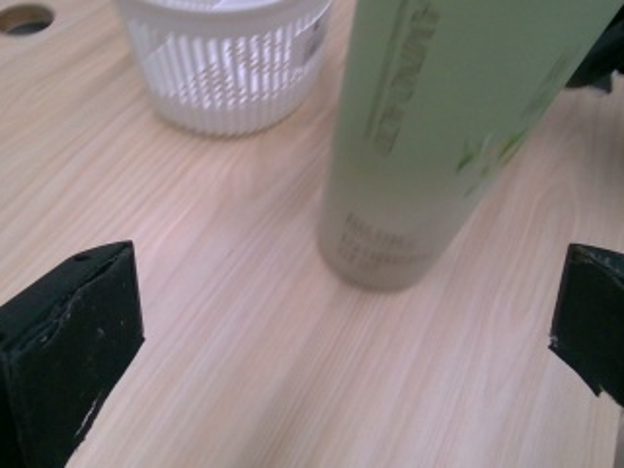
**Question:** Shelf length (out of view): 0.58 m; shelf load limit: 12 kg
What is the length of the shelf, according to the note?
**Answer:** The shelf is 0.58 m long.

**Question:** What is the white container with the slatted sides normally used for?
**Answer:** Holding or storing small items

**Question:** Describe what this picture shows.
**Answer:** A pale green bottle and a white plastic basket stand on a light wood-grain surface, with two black gripper fingers at the sides of the view.

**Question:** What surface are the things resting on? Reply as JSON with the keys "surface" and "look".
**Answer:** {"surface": "table or desk top", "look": "light wood grain"}

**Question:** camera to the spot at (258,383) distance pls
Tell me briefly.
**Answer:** Maybe 8.6 inches.

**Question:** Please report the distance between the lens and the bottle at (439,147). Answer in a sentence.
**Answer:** The camera is 6.0 inches from the bottle at (439,147).

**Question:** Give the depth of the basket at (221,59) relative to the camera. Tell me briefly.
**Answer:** 9.7 inches.

